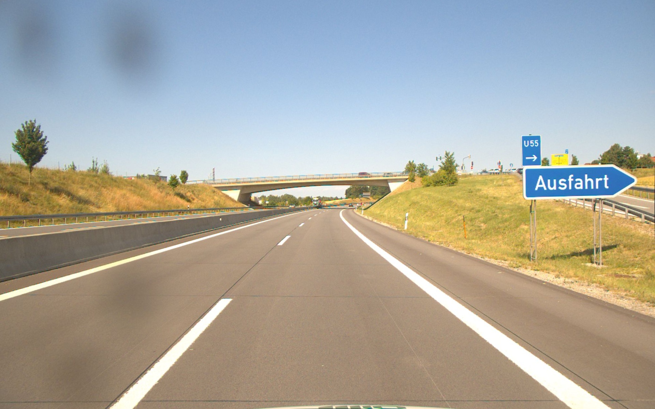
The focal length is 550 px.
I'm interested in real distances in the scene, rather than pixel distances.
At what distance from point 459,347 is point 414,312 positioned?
1941mm

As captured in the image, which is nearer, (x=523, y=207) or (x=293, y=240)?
(x=293, y=240)

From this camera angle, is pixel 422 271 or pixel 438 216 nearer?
pixel 422 271

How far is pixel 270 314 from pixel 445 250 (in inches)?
468

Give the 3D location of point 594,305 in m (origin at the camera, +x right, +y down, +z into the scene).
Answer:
(4.04, 1.54, 8.51)

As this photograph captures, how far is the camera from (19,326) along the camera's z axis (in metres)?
6.79

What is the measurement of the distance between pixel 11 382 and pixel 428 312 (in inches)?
206

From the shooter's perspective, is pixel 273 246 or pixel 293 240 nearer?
pixel 273 246

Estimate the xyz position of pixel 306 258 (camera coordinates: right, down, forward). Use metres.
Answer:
(-0.75, 1.53, 15.36)

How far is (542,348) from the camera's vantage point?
582 centimetres

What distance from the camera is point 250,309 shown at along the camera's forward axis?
7.90 meters

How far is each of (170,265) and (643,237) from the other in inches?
599

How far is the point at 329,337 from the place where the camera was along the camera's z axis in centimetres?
634

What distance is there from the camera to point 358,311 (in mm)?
7869

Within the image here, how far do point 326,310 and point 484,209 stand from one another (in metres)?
35.2

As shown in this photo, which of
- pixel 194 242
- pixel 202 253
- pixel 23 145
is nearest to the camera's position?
pixel 202 253

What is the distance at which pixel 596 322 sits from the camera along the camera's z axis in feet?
23.9

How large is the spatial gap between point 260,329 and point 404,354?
6.34 feet

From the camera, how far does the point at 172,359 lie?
5.39m

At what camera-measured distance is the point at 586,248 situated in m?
19.8

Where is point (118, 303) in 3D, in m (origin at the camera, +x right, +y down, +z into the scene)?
(-3.26, 1.48, 8.36)

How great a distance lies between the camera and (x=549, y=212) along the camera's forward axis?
3096cm

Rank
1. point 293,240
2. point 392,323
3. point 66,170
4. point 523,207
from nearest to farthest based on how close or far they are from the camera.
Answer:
point 392,323, point 293,240, point 523,207, point 66,170
